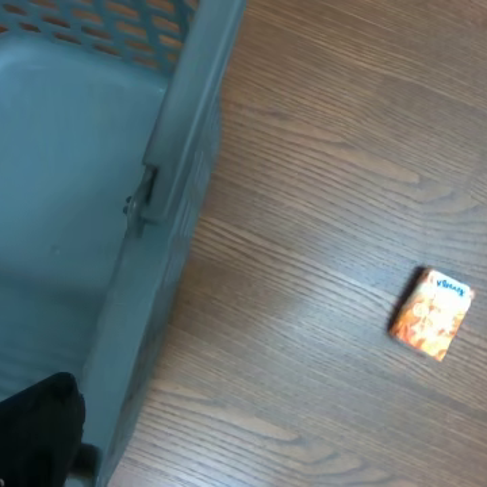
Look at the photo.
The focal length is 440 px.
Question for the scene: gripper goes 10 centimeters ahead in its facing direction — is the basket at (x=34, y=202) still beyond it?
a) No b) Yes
b)
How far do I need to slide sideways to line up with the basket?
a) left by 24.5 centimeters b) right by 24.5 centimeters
a)
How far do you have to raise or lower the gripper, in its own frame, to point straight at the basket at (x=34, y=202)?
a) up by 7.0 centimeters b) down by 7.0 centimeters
b)
